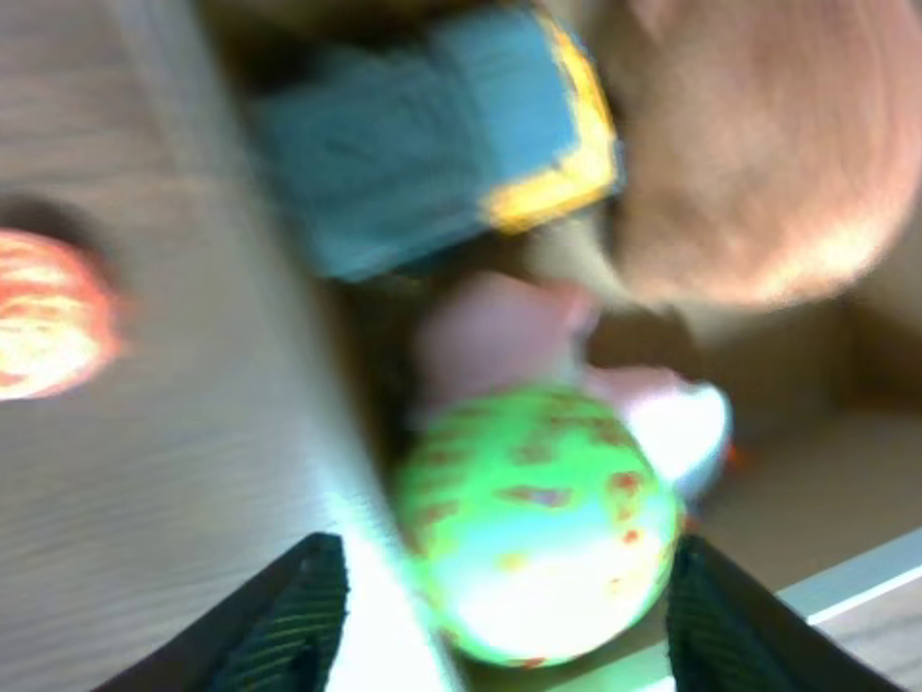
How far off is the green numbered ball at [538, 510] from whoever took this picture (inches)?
5.1 in

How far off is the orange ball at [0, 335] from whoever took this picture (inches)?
7.2 in

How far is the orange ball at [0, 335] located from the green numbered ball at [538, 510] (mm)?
169 mm

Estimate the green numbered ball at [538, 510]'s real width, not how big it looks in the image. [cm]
5.7 cm

